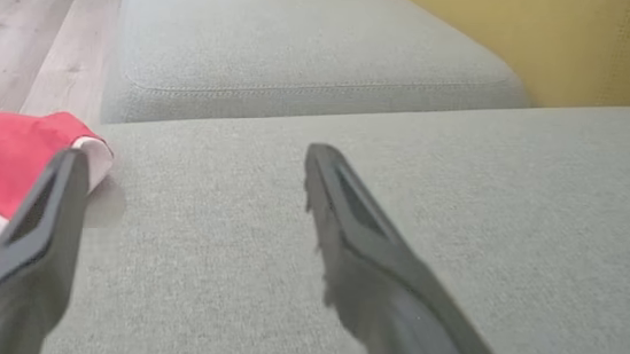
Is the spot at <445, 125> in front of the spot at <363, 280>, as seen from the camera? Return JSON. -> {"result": false}
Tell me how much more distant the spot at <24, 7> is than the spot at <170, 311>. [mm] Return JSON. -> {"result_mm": 1781}
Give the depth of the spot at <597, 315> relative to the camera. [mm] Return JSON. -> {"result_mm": 333}
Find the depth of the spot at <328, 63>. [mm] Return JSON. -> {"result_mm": 739}
